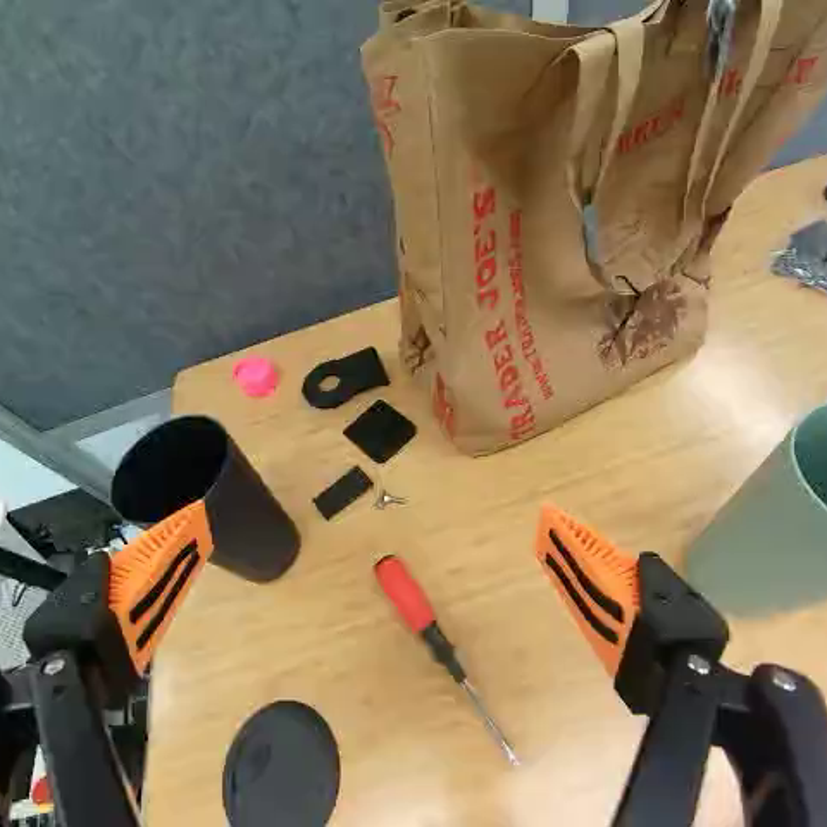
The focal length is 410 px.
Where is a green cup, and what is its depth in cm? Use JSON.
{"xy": [812, 510], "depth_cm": 19.1}
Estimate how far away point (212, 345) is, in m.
0.63
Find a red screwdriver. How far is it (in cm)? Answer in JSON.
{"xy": [429, 628], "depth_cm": 33.2}
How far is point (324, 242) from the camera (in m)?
0.56
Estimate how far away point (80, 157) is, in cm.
42.8
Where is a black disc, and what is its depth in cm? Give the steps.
Pixel: (279, 765)
Opposite edges: (226, 763), (338, 763)
Size in pixels = 338 − 226 = 112 px
Actual size ≈ 9.0 cm
Depth = focal length × actual size ÷ size in pixels = 410 × 9.0 ÷ 112 = 32.9 cm
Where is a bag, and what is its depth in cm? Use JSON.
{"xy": [495, 240], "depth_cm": 30.0}
